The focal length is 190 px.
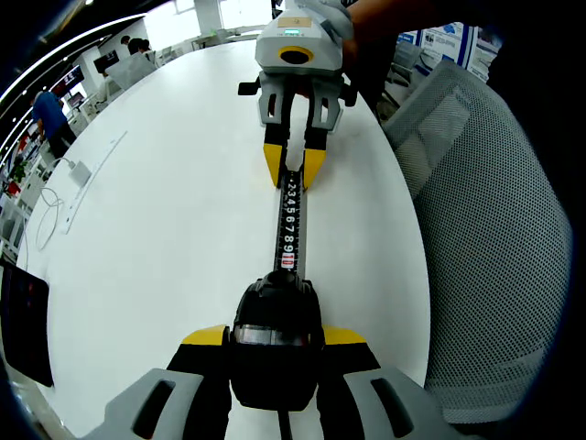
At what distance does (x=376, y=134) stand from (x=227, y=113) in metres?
0.27

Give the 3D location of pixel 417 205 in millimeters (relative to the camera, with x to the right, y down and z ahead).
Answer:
(190, -37, 224)

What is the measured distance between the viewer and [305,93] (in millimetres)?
192

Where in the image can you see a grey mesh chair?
[494,238]

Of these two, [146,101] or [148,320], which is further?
[146,101]

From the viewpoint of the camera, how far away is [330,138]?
0.26 m

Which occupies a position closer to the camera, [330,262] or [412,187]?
[330,262]

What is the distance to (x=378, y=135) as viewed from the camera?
0.27 meters

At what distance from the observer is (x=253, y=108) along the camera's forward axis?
30.9 cm

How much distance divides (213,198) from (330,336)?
0.19 m

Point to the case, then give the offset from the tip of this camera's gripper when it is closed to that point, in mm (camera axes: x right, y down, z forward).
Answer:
(276, 340), offset (-6, -9, -36)

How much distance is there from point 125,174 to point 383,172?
1.355ft

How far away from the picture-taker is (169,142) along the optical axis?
0.913 feet

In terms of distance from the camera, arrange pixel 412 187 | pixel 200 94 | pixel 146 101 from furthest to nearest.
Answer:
pixel 146 101 → pixel 200 94 → pixel 412 187

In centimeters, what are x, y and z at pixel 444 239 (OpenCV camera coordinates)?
(19.7, 0.9, 17.5)

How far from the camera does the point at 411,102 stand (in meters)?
0.21

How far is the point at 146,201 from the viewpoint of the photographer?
0.720ft

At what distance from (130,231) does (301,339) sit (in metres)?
0.24

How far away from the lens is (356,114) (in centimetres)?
29.7
